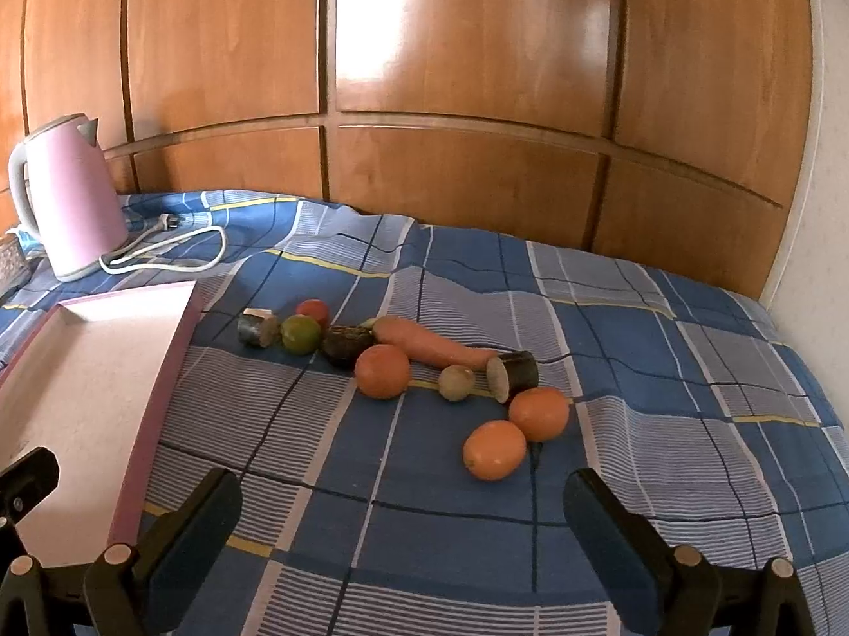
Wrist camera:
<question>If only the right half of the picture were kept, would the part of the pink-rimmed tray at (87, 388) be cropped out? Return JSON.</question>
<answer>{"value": "yes"}</answer>
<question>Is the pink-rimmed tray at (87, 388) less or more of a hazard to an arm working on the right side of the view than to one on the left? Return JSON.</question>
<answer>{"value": "less"}</answer>
